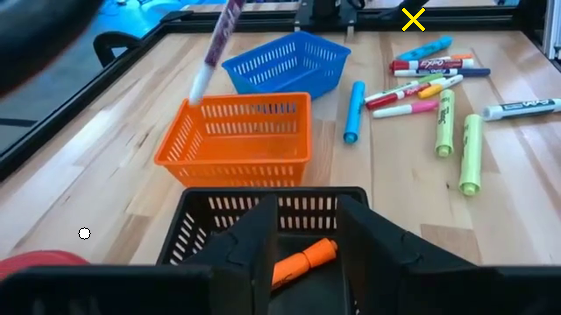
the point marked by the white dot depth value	11.3 inches
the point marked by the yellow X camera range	21.5 inches
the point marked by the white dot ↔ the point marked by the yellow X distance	24.8 inches
